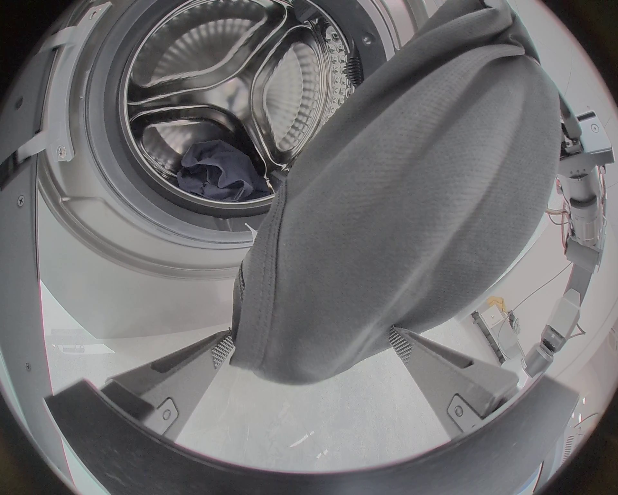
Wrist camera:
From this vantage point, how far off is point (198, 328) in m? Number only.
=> 0.343
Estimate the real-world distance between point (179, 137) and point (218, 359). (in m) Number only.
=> 0.429
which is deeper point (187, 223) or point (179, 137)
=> point (179, 137)
